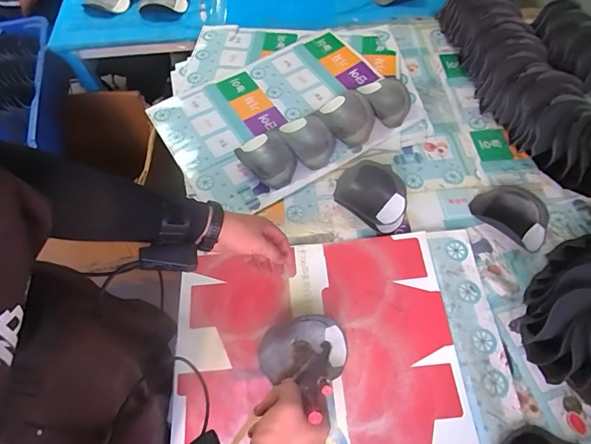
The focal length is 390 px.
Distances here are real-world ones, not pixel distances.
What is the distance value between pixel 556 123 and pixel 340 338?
0.630 m

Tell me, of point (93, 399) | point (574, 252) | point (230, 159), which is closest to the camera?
point (93, 399)

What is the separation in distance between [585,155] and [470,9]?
48.3 centimetres

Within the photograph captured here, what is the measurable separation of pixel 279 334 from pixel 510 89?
2.325 ft

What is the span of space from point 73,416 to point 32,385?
5.9cm

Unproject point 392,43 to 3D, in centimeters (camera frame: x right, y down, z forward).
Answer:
(27.0, -49.8, 108.1)

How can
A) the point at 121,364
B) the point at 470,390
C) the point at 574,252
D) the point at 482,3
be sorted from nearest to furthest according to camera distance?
1. the point at 121,364
2. the point at 470,390
3. the point at 574,252
4. the point at 482,3

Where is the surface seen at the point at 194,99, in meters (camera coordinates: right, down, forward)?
(-0.254, -0.308, 0.973)

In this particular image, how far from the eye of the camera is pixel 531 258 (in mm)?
733

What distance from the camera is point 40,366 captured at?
0.358 m

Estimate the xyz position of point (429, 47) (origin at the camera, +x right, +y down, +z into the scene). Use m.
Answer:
(0.368, -0.479, 1.062)

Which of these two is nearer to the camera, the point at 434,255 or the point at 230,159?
the point at 434,255

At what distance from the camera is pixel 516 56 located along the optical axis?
0.848 m

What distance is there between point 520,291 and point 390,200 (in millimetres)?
284

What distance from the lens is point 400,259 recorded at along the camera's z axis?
72.6 cm

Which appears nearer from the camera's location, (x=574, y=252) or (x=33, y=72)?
(x=574, y=252)

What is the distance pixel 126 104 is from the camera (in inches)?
50.16

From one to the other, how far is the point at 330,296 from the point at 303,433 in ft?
1.085

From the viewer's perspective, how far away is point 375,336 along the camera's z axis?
664 mm

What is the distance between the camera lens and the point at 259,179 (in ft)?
2.687

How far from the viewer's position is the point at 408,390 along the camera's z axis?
62.1 cm

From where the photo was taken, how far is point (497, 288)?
2.302 feet

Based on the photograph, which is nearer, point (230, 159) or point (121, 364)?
point (121, 364)
